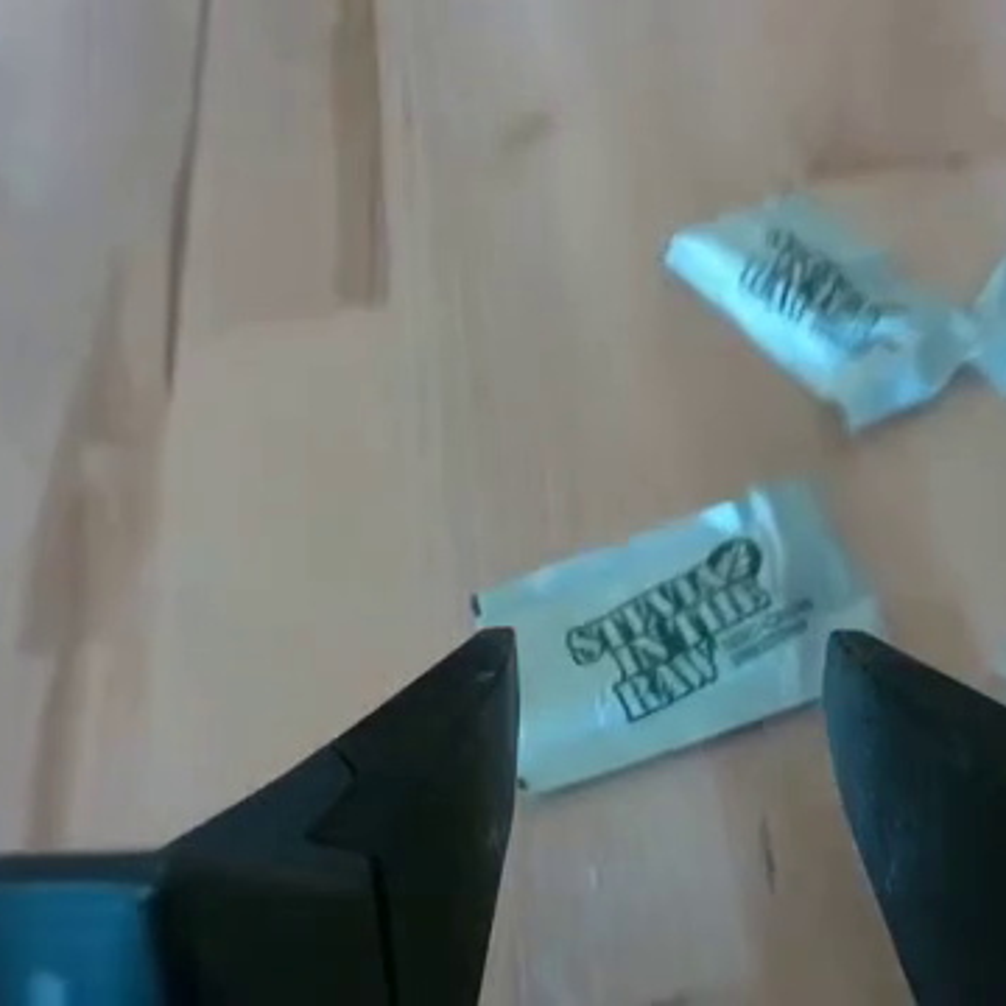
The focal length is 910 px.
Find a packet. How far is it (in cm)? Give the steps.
Pixel: (674, 627)
Edges: (639, 538), (714, 736)
Span in pixels = √((714 − 639)² + (736 − 538)²) = 212 px
Real span ≈ 3.4 cm
Depth = focal length × real span ÷ span in pixels = 910 × 3.4 ÷ 212 = 14.6 cm
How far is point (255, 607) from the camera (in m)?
0.15
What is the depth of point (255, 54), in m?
0.22
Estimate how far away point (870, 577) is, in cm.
14.2
